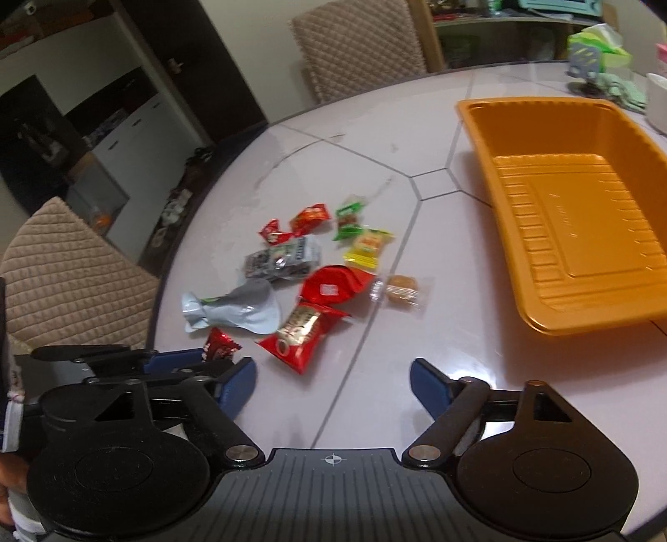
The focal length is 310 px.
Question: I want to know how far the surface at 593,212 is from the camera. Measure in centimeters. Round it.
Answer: The camera is 21 cm from the surface at 593,212.

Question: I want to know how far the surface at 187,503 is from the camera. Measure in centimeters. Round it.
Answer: The camera is 4 cm from the surface at 187,503.

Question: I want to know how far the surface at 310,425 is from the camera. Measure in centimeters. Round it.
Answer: The camera is 21 cm from the surface at 310,425.

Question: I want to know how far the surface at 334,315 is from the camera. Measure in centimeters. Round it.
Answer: The camera is 24 cm from the surface at 334,315.

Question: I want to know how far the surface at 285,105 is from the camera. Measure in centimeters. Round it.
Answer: The camera is 129 cm from the surface at 285,105.

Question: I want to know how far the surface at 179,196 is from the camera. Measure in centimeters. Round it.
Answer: The camera is 225 cm from the surface at 179,196.

